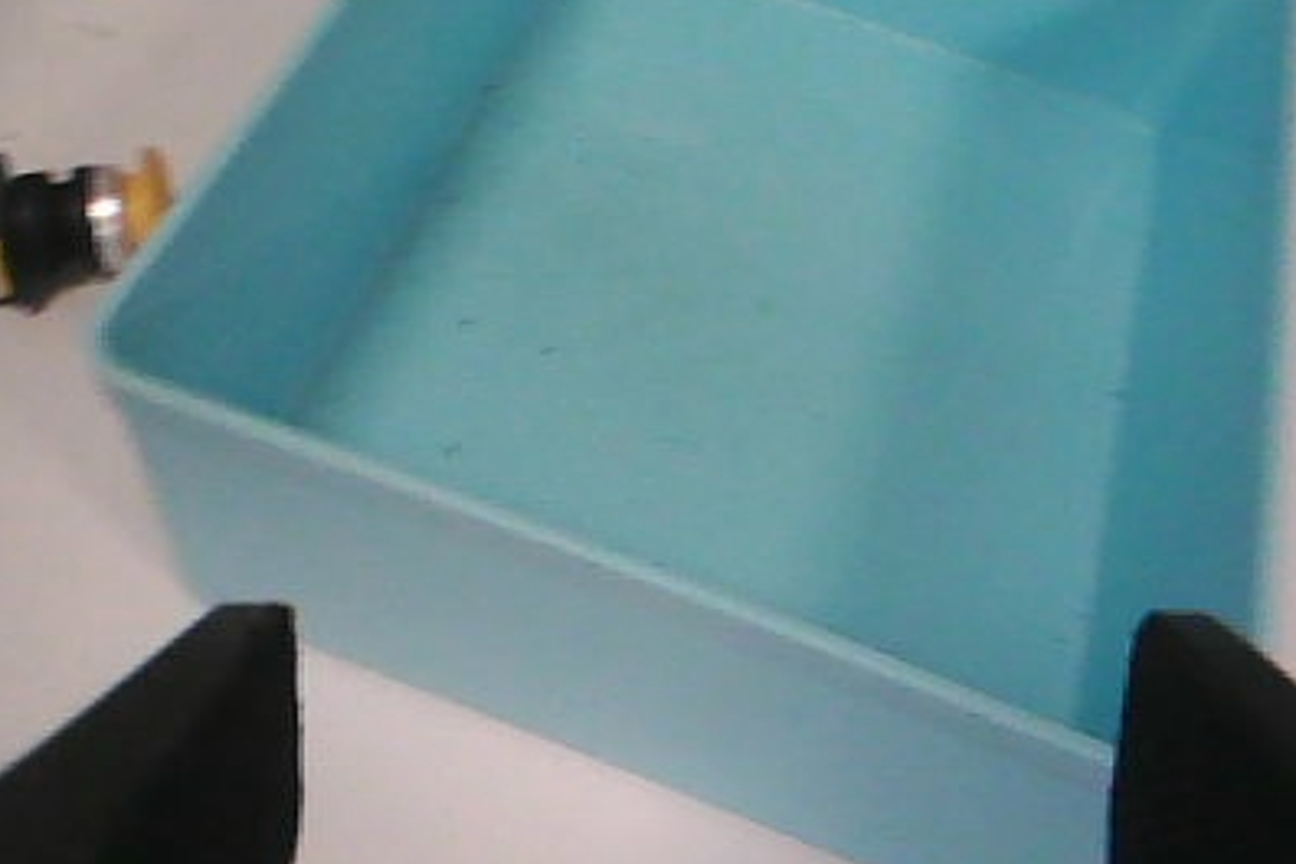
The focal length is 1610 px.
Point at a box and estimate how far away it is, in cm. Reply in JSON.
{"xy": [711, 342], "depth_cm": 46.8}
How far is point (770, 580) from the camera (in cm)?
42.5
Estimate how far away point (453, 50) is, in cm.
46.9
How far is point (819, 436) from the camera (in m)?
0.455
